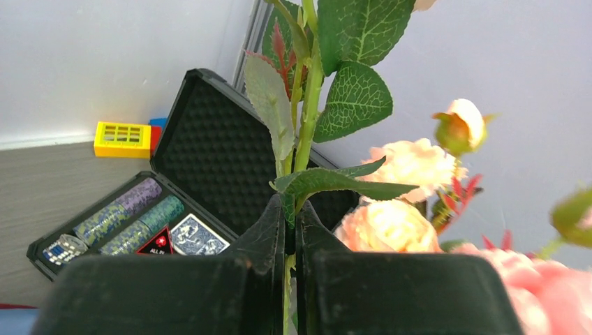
depth at the spot at (507, 155) (m)	0.302
the spot at (313, 201)/the spot at (175, 52) closer to camera	spot at (313, 201)
the spot at (199, 165) depth (from camera) (m)	0.538
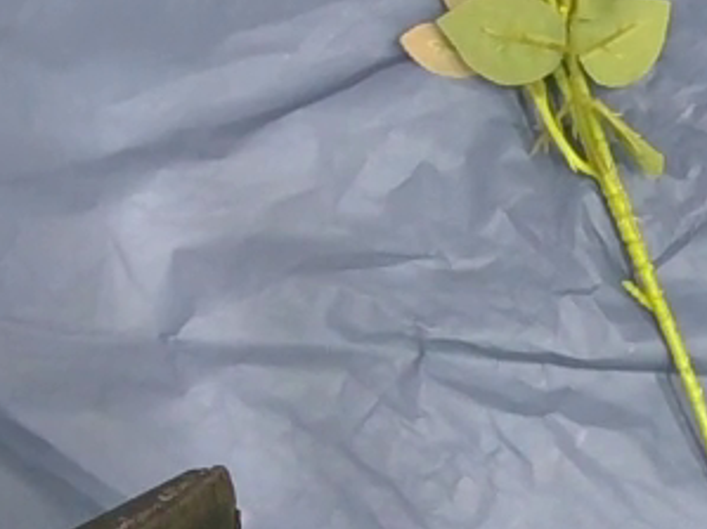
depth at the spot at (48, 185) (m)	0.348
the spot at (138, 218) depth (from camera) (m)	0.349
